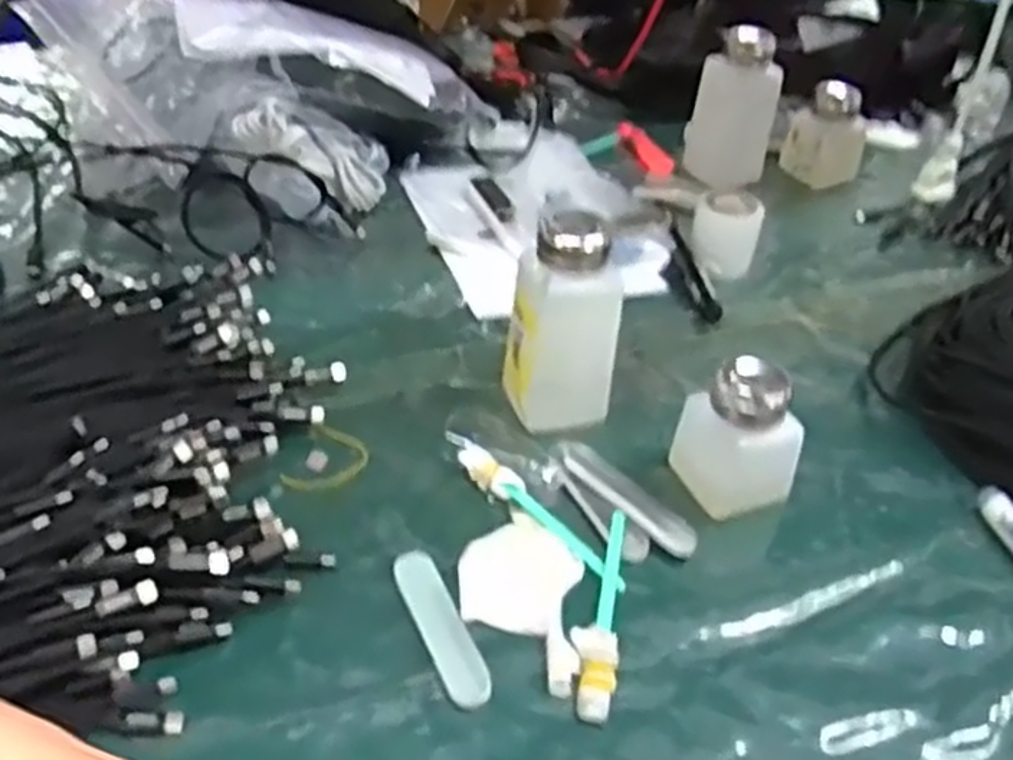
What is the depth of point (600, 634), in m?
0.461
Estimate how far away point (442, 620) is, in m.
0.451
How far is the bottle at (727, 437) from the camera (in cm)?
52.0
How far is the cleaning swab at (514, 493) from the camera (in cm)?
50.8
